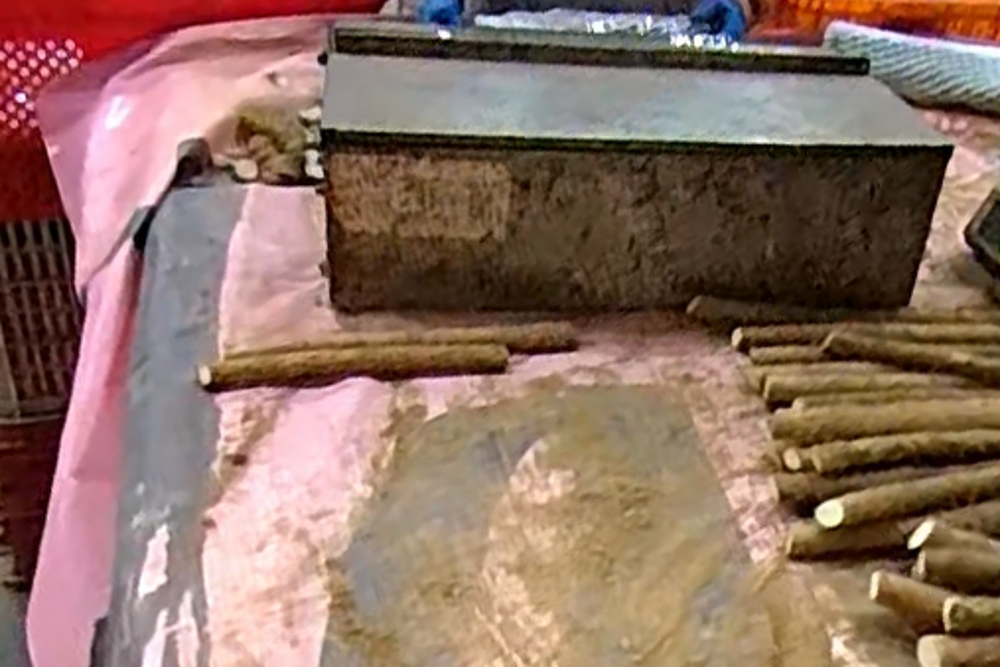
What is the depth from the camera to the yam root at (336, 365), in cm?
82.3
